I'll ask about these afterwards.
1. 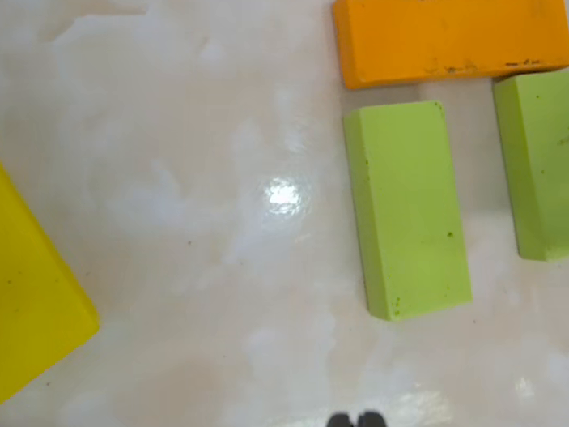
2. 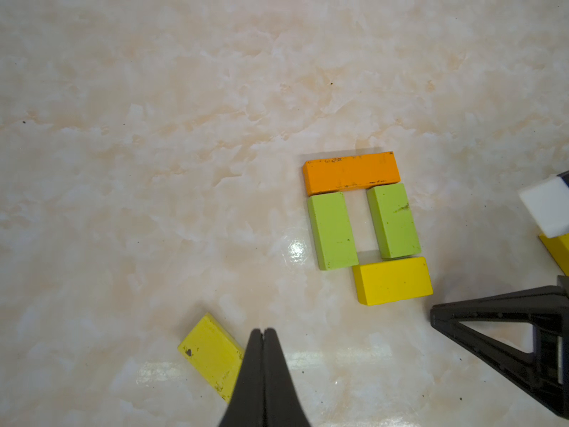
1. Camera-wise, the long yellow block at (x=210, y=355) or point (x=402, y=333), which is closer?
The long yellow block at (x=210, y=355).
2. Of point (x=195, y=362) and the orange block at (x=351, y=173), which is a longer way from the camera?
The orange block at (x=351, y=173).
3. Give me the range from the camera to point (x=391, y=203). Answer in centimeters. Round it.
22 cm.
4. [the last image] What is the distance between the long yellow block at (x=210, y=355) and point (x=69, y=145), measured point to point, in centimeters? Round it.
20 cm.
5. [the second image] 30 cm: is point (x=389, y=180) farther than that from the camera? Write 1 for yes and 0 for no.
0
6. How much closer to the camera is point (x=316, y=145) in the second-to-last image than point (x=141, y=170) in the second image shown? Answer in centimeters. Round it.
3 cm.
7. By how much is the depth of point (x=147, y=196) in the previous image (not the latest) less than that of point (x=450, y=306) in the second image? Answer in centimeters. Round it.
5 cm.
